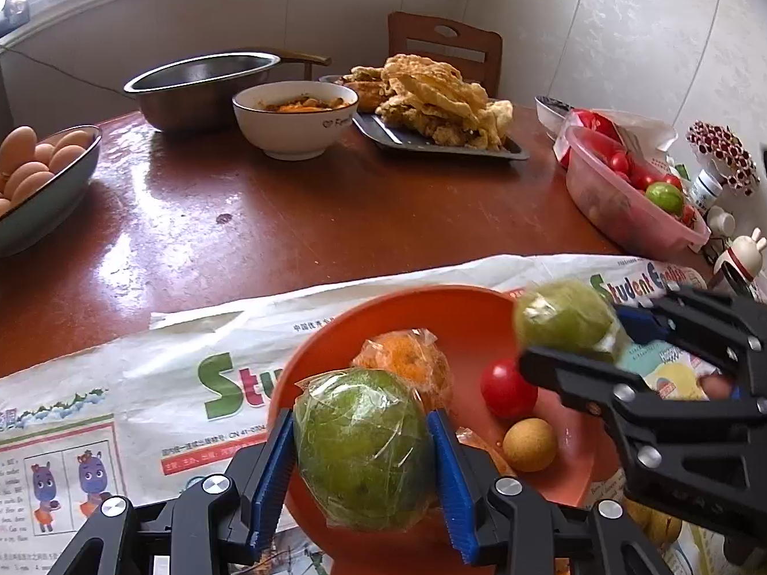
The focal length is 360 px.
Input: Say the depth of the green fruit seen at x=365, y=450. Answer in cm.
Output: 9.1 centimeters
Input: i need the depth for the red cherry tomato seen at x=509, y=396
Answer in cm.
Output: 15.1 centimeters
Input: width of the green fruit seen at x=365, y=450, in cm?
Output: 3.9 centimeters
